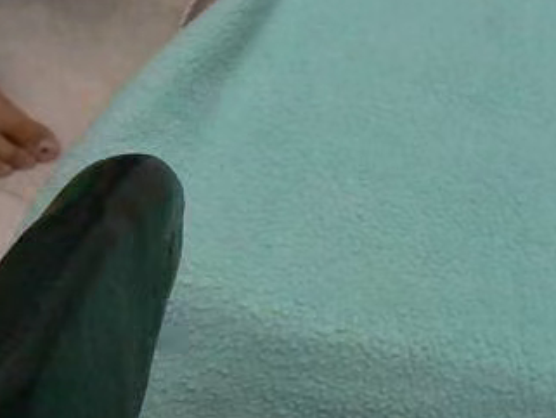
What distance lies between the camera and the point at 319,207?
0.719 feet

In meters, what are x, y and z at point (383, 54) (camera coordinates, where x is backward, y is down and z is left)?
(-0.261, -0.058, -0.040)

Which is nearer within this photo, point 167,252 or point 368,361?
point 167,252

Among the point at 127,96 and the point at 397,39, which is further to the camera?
the point at 397,39

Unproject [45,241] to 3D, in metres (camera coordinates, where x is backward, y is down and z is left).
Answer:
(-0.075, 0.003, 0.023)

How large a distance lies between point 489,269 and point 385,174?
4.5 centimetres

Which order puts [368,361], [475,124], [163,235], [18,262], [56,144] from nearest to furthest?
[18,262] → [163,235] → [368,361] → [475,124] → [56,144]

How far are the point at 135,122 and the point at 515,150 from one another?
0.128 m

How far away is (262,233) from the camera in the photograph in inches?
8.35

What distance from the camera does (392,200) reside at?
0.223 m

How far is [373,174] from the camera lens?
228 mm

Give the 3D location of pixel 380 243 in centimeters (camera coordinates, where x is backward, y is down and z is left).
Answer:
(-21.5, 1.0, -3.1)

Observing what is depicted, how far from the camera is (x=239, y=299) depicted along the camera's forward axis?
0.200 metres

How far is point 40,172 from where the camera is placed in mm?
760

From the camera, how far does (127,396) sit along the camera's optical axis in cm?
8.5

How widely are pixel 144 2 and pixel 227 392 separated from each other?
29.43 inches

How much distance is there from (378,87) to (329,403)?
0.112 metres

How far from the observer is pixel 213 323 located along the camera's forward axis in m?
0.200

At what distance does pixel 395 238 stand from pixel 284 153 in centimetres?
4.5

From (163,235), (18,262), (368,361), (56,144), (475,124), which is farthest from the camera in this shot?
(56,144)

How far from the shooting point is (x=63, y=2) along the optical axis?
0.864 metres

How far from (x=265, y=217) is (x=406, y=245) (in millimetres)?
43

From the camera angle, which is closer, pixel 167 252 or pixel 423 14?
pixel 167 252
